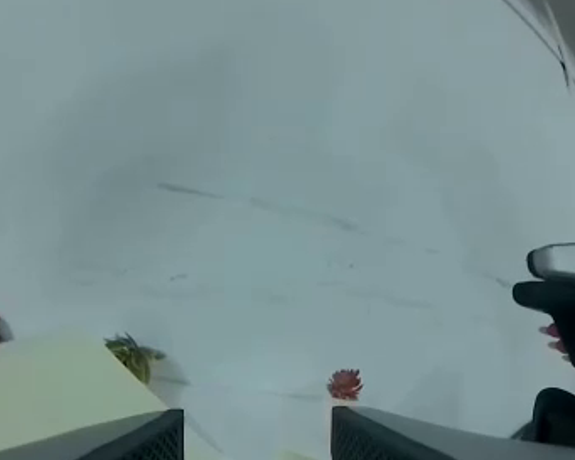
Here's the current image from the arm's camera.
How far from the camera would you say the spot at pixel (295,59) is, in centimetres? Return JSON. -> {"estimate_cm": 42}
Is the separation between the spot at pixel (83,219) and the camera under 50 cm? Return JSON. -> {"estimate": true}
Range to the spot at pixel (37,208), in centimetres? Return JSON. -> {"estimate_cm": 29}
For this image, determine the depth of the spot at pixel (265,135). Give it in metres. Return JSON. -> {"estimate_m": 0.40}
